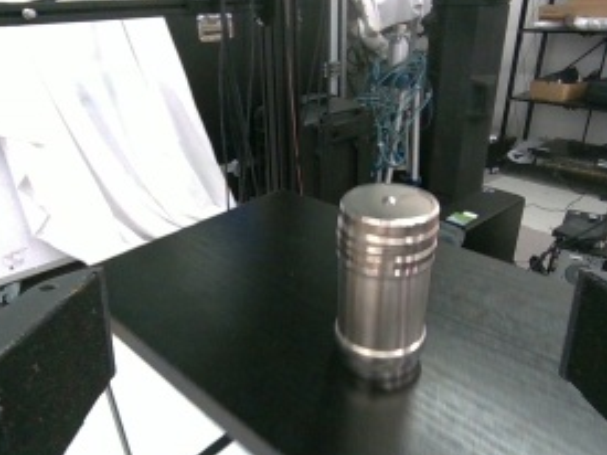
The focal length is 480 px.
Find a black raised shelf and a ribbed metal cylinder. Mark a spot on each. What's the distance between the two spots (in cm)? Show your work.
Black raised shelf: at (265, 292), depth ≈ 28.4 cm
Ribbed metal cylinder: at (387, 283), depth ≈ 19.3 cm
Difference across the image ≈ 5.4 cm
Depth difference = 28.4 − 19.3 = 9.1 cm
Straight-line distance = √(difference across the image² + depth difference²) = √(5.4² + 9.1²) = 10.6 cm
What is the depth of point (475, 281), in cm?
28.7
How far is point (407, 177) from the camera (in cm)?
251.0
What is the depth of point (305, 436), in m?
0.192
